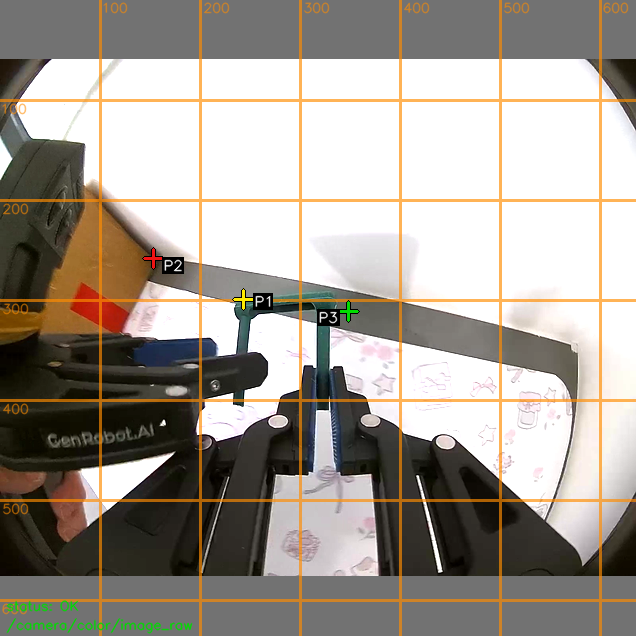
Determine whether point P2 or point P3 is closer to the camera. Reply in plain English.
That would be point P3.

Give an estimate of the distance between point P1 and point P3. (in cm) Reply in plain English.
Somewhere around 11.8 cm.

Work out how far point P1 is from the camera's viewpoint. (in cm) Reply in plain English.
Roughly 26.7 cm.

